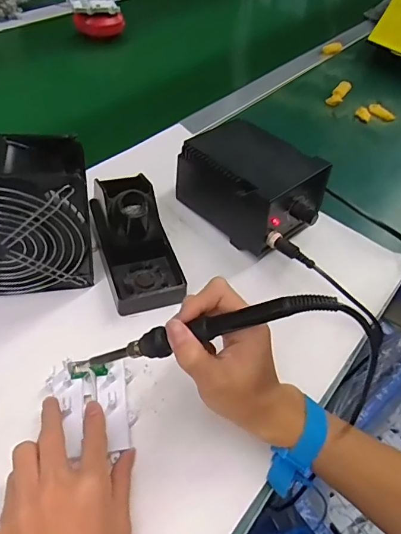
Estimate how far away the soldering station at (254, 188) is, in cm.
51.4
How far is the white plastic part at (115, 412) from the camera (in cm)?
35.8
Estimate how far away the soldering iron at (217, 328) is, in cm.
30.8
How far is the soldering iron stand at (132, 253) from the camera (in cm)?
44.1
